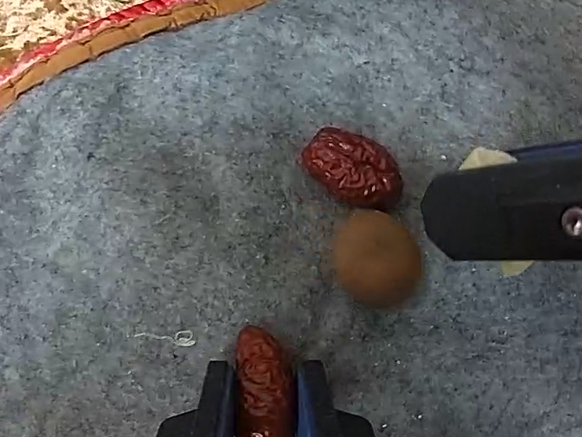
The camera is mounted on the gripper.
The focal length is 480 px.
A curtain is lowered over the photo from its top edge. Which of the round brown fruit seen at (378,259) or the wrinkly red date gets covered first?
the round brown fruit
When shrinking the frame from the left edge only, which survives the crop longest, the wrinkly red date or the round brown fruit seen at (378,259)?
the round brown fruit
Is a rightward move in the image the correct choice for getting from the wrinkly red date to the round brown fruit seen at (378,259)?
yes
